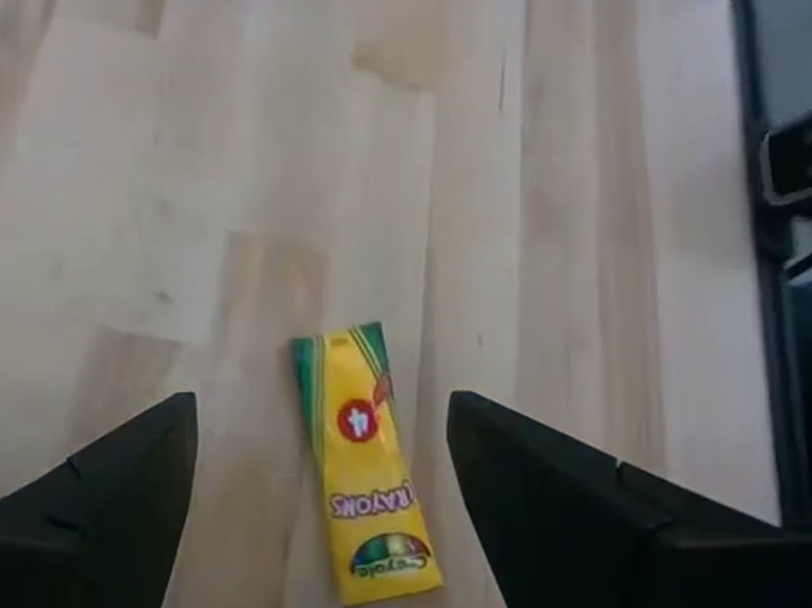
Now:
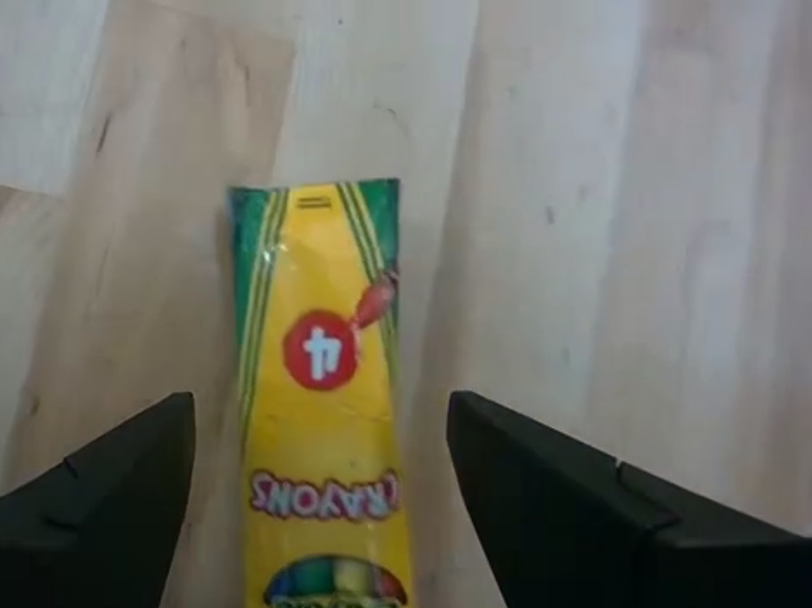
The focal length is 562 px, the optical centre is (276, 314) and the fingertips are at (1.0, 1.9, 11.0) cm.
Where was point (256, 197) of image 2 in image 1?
[307, 342]
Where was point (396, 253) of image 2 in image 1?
[387, 363]
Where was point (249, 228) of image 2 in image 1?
[306, 359]
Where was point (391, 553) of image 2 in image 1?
[415, 526]
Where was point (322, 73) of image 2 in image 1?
[344, 269]
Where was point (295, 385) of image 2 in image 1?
[347, 441]
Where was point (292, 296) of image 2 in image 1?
[337, 393]
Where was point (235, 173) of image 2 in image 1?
[299, 330]
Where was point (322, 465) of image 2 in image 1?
[369, 483]
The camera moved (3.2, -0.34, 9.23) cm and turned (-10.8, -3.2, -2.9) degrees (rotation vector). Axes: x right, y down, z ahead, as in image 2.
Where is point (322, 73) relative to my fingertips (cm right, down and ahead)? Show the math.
Match in image 1: (344, 269)
Lens distortion: small
Without the rotation = (344, 269) rotated by (10.8, 3.2, 2.9) degrees = (384, 163)
Shift in y = 163 − 73 = 90 px
Pixels from centre = 163 − 314 = -151 px
Depth = (focal length × move down − pixels from centre × move ahead) ÷ shift = (562 × (-0.34) − (-151) × 9.23) ÷ 90 = (-191.08 − (-1393.73)) ÷ 90 = 1202.65 ÷ 90 = 13.4 cm
Right of the camera = (x − centre x) × depth ÷ focal length = (322 − 276) × 13.4 ÷ 562 = 1.1 cm
Down from the camera = (y − centre y) × depth ÷ focal length = (73 − 314) × 13.4 ÷ 562 = -5.7 cm
Offset = (right, down, depth) − fingertips = (1.1, -5.7, 13.4) − (1.0, 1.9, 11.0) = (0.1, -7.6, 2.4) cm
If I closed now, would that point be between the fingertips? no
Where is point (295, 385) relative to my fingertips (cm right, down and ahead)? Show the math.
Match in image 1: (347, 441)
Lens distortion: small
Without the rotation = (347, 441) rotated by (10.8, 3.2, 2.9) degrees = (373, 338)
Shift in x = 373 − 295 = 78 px
Pixels from centre = 373 − 276 = 97 px
Depth = (focal length × move right − pixels from centre × move ahead) ÷ shift = (562 × 3.2 − 97 × 9.23) ÷ 78 = (1798.4 − 895.31) ÷ 78 = 903.09 ÷ 78 = 11.6 cm
Right of the camera = (x − centre x) × depth ÷ focal length = (295 − 276) × 11.6 ÷ 562 = 0.4 cm
Down from the camera = (y − centre y) × depth ÷ focal length = (385 − 314) × 11.6 ÷ 562 = 1.5 cm
Offset = (right, down, depth) − fingertips = (0.4, 1.5, 11.6) − (1.0, 1.9, 11.0) = (-0.6, -0.4, 0.6) cm
If I closed now, would that point be between the fingertips? maybe
